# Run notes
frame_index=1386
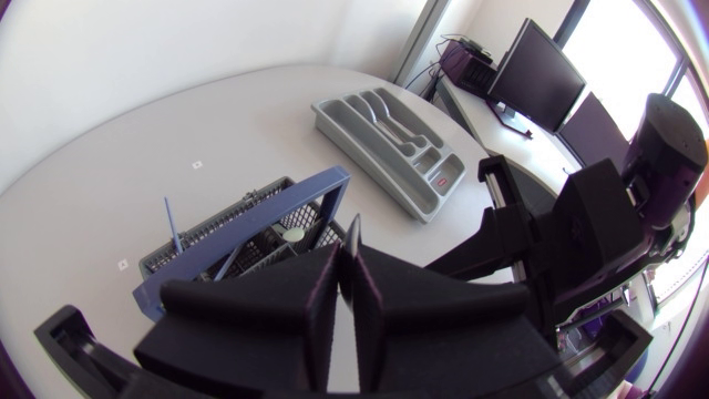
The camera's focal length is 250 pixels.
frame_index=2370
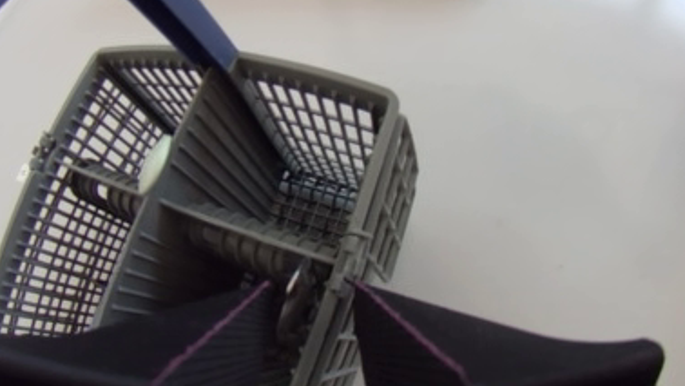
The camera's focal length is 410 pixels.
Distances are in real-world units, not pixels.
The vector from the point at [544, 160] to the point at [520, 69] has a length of 7.0 centimeters.
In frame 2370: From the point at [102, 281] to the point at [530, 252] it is 24.8 centimeters.
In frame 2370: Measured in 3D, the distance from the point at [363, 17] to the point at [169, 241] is 23.0 centimeters.
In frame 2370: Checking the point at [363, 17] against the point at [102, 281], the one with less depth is the point at [102, 281].
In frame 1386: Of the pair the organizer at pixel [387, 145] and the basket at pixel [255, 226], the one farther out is the organizer.
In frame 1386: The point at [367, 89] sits 66.7 centimeters from the camera.
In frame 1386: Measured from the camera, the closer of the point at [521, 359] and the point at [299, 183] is the point at [521, 359].
